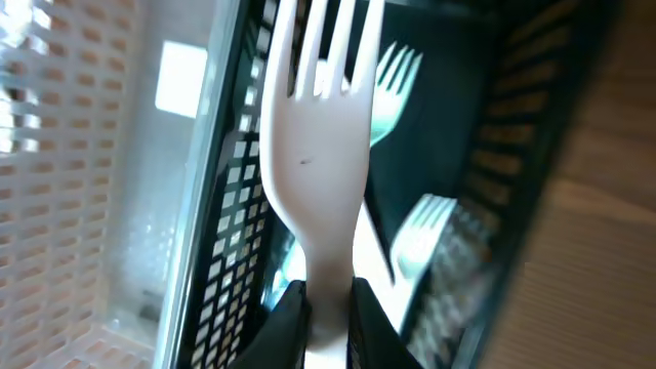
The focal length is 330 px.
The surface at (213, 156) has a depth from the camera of 136 mm.
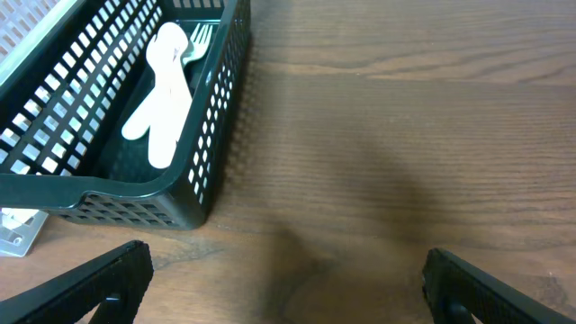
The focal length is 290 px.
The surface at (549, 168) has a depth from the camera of 226 mm.
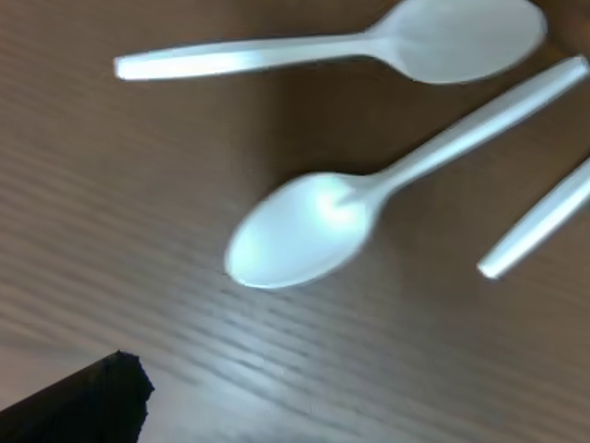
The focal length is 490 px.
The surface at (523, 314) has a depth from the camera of 201 mm.
